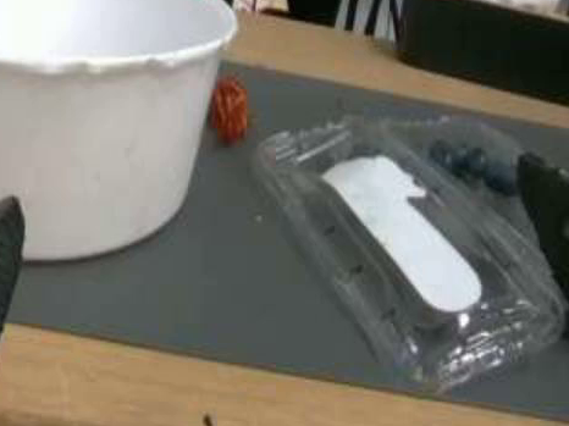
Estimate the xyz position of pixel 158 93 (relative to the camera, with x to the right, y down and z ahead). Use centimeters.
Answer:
(-6.2, -4.4, 28.5)

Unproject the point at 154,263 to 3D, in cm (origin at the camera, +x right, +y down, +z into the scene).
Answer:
(-7.2, 2.1, 32.5)

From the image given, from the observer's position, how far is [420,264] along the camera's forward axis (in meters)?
0.331

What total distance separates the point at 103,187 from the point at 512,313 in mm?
216

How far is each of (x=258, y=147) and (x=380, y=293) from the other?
0.479 ft

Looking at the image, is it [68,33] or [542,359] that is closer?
[542,359]

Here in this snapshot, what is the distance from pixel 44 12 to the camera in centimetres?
41.5

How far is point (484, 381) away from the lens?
1.018 ft

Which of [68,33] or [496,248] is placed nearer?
[496,248]

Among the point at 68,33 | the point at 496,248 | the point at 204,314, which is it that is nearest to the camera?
the point at 204,314

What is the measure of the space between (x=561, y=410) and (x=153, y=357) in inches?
7.64

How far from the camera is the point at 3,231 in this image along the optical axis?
3.91 inches

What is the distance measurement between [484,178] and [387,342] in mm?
209

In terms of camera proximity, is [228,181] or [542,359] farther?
[228,181]

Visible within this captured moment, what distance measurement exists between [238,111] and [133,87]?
20.4 centimetres

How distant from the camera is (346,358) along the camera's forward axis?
30.2 centimetres

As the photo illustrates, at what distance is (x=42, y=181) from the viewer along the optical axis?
0.901ft

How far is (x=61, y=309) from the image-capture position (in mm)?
282

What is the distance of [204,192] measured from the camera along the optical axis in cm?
39.6

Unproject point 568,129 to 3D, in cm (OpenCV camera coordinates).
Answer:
(30.7, -7.0, 67.9)

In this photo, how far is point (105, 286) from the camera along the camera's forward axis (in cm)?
30.2

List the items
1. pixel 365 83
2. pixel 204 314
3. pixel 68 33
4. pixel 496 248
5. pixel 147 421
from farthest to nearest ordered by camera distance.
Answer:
pixel 365 83 > pixel 68 33 > pixel 496 248 > pixel 204 314 > pixel 147 421

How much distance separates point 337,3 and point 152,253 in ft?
7.822
